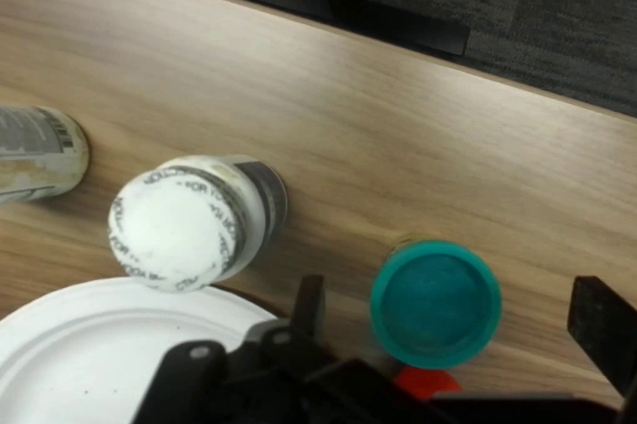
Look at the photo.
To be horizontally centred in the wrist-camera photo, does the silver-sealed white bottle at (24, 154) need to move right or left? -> right
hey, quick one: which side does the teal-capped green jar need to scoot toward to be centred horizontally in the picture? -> left
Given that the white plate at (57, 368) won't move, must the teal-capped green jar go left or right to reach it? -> left
